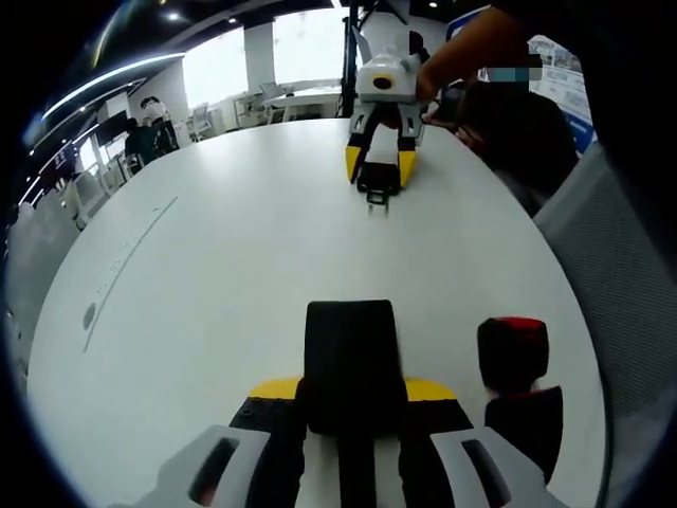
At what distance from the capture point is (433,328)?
145 mm

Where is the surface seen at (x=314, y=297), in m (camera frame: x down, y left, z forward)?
(0.022, 0.024, 0.161)

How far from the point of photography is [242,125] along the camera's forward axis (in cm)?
344.4

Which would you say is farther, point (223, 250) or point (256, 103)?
point (256, 103)

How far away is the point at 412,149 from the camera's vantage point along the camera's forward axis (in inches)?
9.50

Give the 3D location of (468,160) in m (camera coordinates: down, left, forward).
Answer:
(-0.209, -0.234, 0.353)

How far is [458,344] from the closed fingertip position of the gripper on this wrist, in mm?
77

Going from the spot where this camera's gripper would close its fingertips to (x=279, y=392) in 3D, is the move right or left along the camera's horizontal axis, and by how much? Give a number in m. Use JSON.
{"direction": "left", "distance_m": 0.034}

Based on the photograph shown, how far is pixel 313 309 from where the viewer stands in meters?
0.125

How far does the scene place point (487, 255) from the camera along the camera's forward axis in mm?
190

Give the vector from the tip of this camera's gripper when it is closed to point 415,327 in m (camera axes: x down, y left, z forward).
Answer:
(-0.018, -0.043, 0.030)

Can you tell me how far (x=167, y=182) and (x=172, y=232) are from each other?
9.27 inches

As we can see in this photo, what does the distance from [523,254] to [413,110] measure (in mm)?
226

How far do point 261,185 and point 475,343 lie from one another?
292 millimetres

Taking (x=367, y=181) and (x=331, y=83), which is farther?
(x=331, y=83)

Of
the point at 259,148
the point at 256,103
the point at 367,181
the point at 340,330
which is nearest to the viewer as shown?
the point at 340,330

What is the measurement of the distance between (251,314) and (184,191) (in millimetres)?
286

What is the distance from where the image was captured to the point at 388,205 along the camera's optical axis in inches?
9.20

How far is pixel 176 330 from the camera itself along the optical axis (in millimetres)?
136

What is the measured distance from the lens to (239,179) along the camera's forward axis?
28.4cm

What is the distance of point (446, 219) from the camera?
0.729 ft

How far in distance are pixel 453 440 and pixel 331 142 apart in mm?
456

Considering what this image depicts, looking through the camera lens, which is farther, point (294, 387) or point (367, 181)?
point (367, 181)

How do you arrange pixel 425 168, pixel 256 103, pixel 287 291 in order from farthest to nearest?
pixel 256 103 > pixel 425 168 > pixel 287 291

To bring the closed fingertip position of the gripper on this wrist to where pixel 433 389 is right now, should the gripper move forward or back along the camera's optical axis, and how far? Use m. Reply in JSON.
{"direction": "back", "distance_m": 0.032}

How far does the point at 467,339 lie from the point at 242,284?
176 millimetres

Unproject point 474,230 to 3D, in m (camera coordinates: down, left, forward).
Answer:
(-0.041, -0.138, 0.214)
